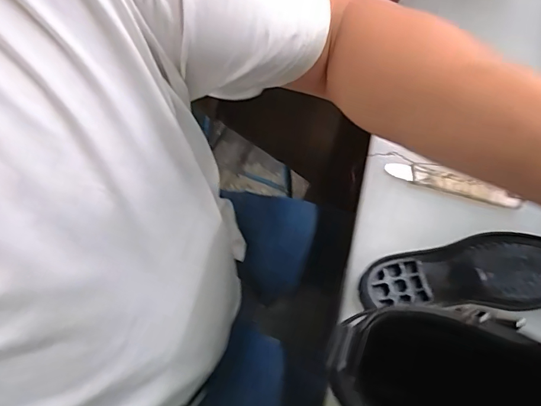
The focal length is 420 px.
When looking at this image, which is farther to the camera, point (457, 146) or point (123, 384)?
point (123, 384)

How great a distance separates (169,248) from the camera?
34.0cm

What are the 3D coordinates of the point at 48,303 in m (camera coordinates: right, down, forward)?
(-0.122, 0.055, 0.228)

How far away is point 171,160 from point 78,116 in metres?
0.090

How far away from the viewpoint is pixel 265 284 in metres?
0.715

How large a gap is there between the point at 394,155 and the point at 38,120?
0.419m

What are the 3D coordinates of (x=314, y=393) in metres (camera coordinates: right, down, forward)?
(0.069, 0.300, 0.655)

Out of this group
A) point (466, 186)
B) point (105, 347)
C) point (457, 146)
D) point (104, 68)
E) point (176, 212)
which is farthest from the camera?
point (466, 186)

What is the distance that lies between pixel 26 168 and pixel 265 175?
1.186 metres

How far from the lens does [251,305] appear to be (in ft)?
2.322

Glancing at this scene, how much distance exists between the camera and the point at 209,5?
256 mm

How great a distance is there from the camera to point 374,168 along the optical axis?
54.6 centimetres

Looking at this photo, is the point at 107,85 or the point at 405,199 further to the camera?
the point at 405,199

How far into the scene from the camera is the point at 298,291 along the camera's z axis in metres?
0.707

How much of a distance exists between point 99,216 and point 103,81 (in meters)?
0.082

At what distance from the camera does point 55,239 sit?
0.762ft

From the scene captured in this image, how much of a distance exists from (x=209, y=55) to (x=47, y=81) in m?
0.107

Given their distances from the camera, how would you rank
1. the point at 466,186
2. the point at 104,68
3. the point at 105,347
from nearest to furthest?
1. the point at 104,68
2. the point at 105,347
3. the point at 466,186

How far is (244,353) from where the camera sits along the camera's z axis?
2.234 feet

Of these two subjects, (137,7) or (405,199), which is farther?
(405,199)

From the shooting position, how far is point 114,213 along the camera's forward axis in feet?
0.890

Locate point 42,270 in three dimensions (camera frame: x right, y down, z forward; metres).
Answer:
(-0.123, 0.037, 0.224)

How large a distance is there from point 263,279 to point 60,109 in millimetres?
533
